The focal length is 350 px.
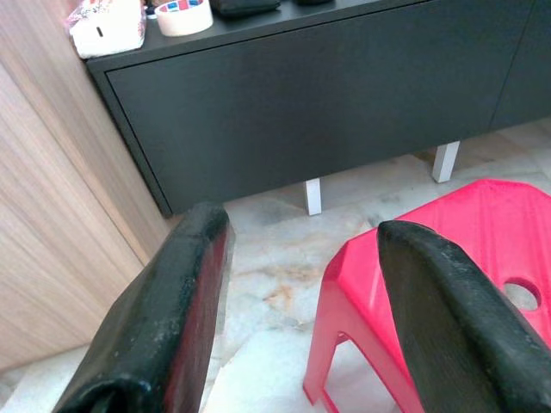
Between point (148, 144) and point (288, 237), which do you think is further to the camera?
point (288, 237)

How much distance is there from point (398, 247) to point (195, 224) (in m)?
0.051

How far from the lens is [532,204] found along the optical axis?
1.230 feet

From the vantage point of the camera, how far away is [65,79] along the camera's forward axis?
45.1 centimetres

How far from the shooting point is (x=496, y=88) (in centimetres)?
74.1

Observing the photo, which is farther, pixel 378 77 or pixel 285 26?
pixel 378 77

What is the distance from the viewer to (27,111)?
37.9 cm

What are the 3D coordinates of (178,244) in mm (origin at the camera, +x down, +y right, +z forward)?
(8, -20, 73)

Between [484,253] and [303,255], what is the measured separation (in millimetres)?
587

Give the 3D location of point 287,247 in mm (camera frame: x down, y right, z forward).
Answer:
(107, 29, 929)

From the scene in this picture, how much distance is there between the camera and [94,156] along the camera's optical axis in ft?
1.555

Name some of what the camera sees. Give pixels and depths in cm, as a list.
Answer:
- stool (489, 234): 35.3 cm

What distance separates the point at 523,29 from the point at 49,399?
3.948 ft

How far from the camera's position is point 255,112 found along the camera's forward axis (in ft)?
2.085

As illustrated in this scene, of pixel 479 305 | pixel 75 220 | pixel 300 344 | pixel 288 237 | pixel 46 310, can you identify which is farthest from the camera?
pixel 288 237

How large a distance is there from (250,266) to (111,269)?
0.384 metres

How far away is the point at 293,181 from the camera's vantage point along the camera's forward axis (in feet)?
2.528

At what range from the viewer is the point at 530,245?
0.337 meters
